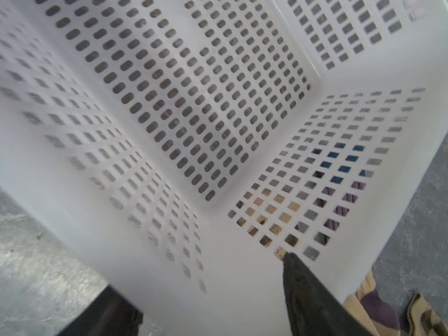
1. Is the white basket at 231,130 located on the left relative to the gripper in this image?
no
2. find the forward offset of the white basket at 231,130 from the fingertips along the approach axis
120 mm or so.
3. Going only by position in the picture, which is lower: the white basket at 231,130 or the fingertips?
The fingertips are lower in the picture.
